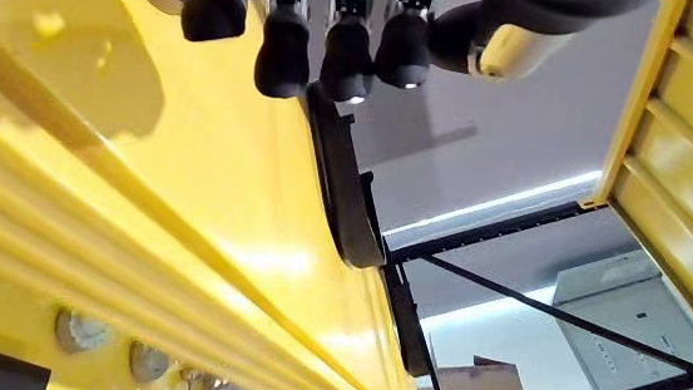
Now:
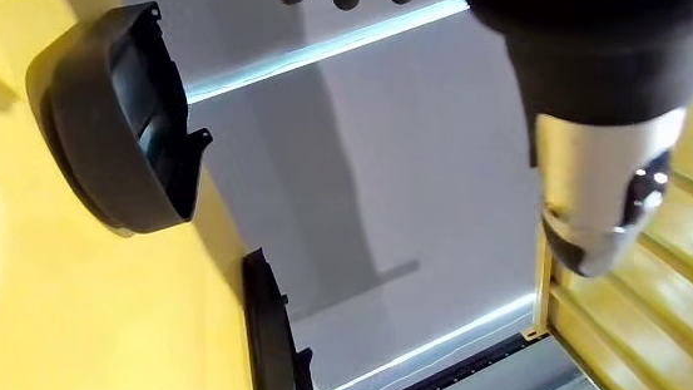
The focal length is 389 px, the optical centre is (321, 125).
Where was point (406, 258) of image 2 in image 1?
[468, 122]
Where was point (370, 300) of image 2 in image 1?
[425, 159]
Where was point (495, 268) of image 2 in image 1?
[563, 140]
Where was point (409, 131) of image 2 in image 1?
out of view
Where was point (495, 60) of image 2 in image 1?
out of view
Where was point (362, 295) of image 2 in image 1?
[418, 154]
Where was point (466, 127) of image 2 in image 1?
out of view
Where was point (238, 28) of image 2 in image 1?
out of view
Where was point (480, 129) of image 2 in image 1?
out of view
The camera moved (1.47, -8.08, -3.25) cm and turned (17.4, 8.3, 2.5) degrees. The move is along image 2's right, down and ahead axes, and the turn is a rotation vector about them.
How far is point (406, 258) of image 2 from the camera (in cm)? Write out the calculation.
In image 1: (468, 122)
Lens distortion: small
Without the rotation = (468, 122) rotated by (-17.4, -8.3, -2.5) degrees = (413, 236)
Parallax in y = 236 − 258 = -22 px
Pixels from centre = 236 − 125 = 111 px
Depth = (focal length × move down − pixels from centre × move ahead) / parallax = (389 × (-8.08) − 111 × (-3.25)) / (-22) = (-3143.12 − (-360.75)) / (-22) = -2782.37 / (-22) = 126.5 cm
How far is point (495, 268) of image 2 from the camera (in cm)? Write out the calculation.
In image 1: (563, 140)
Lens distortion: small
Without the rotation = (563, 140) rotated by (-17.4, -8.3, -2.5) degrees = (504, 248)
Parallax in y = 248 − 268 = -20 px
Pixels from centre = 248 − 125 = 123 px
Depth = (focal length × move down − pixels from centre × move ahead) / parallax = (389 × (-8.08) − 123 × (-3.25)) / (-20) = (-3143.12 − (-399.75)) / (-20) = -2743.37 / (-20) = 137.2 cm
